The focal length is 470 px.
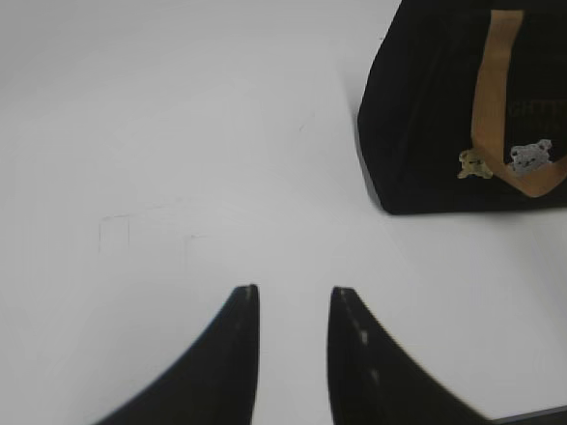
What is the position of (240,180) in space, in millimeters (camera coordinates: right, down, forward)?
(-44, -33, 482)

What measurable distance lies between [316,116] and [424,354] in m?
0.29

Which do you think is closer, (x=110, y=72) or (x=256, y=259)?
(x=256, y=259)

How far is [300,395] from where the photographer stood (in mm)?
346

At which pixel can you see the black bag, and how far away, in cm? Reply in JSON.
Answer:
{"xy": [429, 123], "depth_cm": 37.1}

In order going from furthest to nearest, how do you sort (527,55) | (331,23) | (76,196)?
(331,23)
(76,196)
(527,55)

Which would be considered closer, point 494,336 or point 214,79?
point 494,336

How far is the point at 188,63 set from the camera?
613 mm

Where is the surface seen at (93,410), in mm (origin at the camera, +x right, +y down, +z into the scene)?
(-133, 139, 341)

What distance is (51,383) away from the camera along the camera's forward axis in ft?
1.16

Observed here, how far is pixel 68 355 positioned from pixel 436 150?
330mm

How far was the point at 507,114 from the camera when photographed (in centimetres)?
35.9

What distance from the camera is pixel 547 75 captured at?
0.34 metres

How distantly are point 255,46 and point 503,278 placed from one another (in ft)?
1.40

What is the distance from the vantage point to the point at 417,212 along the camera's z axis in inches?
17.50

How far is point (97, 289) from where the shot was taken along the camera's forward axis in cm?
40.3

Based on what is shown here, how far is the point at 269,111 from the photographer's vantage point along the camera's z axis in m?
0.55

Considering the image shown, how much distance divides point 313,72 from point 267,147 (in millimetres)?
147
